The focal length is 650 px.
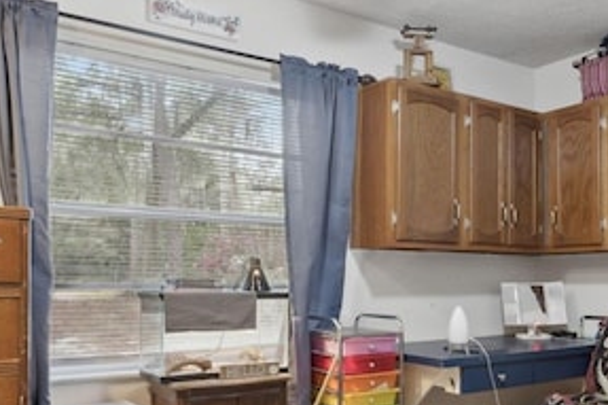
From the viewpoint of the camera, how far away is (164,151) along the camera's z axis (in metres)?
3.01

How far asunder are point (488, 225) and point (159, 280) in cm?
177

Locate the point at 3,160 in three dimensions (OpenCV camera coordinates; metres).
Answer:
(-1.08, -0.14, 2.51)

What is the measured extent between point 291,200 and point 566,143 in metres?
1.73

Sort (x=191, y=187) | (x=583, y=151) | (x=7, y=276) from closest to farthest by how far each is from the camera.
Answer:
1. (x=7, y=276)
2. (x=191, y=187)
3. (x=583, y=151)

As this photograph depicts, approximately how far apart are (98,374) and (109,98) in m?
1.16

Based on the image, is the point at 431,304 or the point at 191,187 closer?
the point at 191,187

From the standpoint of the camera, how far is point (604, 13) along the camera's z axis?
338cm

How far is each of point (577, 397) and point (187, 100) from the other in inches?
94.7

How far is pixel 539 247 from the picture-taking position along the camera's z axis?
373 cm

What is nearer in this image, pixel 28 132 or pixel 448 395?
pixel 28 132

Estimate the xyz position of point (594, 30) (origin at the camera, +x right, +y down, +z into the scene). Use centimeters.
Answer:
(162, -94, 361)

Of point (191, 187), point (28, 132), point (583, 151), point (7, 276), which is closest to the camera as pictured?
point (7, 276)

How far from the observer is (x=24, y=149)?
2.53m

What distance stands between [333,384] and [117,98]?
61.1 inches

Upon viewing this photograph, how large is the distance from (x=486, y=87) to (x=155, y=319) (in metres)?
2.43

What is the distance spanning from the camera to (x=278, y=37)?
130 inches

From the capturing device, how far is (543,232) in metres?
3.77

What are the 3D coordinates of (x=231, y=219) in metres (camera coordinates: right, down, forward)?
(-0.33, 0.09, 3.11)

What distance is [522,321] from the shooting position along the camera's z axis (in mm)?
3672

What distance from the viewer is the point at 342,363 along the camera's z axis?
276 centimetres

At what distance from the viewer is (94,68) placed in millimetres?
2897

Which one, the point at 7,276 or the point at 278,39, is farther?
the point at 278,39
